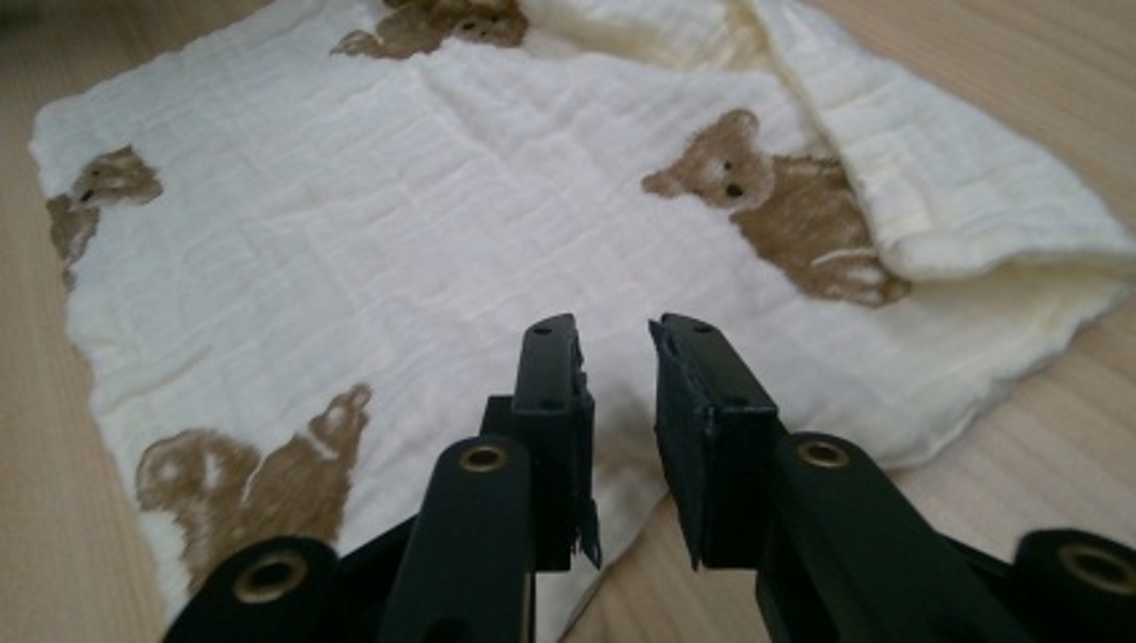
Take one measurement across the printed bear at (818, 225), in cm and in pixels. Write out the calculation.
Physical span ≈ 7.6 cm
Edge pixels: (689, 142), (910, 285)
Span in the image = √((910 - 689)² + (285 - 142)²) = 263 px
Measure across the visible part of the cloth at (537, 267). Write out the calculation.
Physical span ≈ 29.5 cm
Edge pixels: (67, 328), (1093, 197)
Span in the image = √((1093 - 67)² + (328 - 197)²) = 1034 px
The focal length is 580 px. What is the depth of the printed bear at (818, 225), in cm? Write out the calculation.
Distance from the camera = focal length · physical span / span in the image = 580 · 7.6 / 263 = 16.8 cm
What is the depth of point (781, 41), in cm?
20.0
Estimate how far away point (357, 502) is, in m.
0.141
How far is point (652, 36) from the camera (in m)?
0.212
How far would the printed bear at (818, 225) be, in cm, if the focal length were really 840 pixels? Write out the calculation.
Distance from the camera = focal length · physical span / span in the image = 840 · 7.6 / 263 = 24.3 cm
